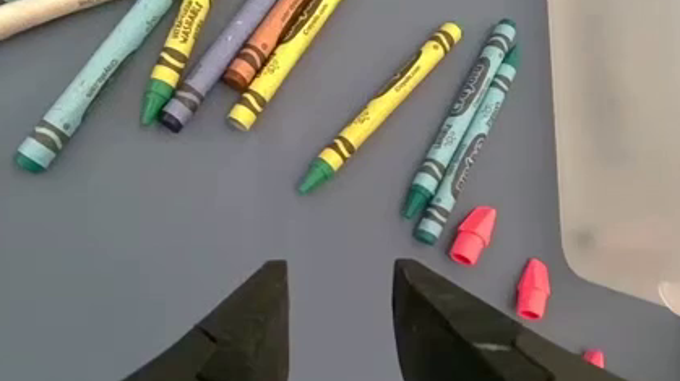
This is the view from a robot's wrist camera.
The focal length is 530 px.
> What move in the gripper's own frame would carry the fingertips to the blue crayon at x=52, y=135?
82 millimeters left, then 19 millimeters up, then 56 millimeters forward
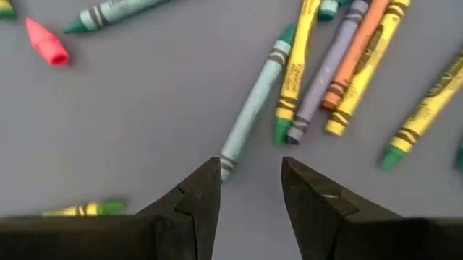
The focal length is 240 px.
> What move in the gripper's own frame would carry the fingertips to the yellow crayon at x=381, y=37?
65 millimeters right, then 57 millimeters up, then 31 millimeters forward
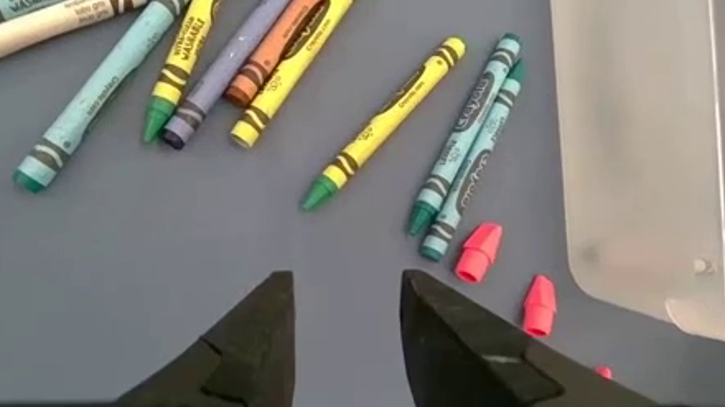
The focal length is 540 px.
> What move in the gripper's own frame would carry the fingertips to the teal crayon at x=55, y=149?
82 millimeters left, then 17 millimeters up, then 56 millimeters forward
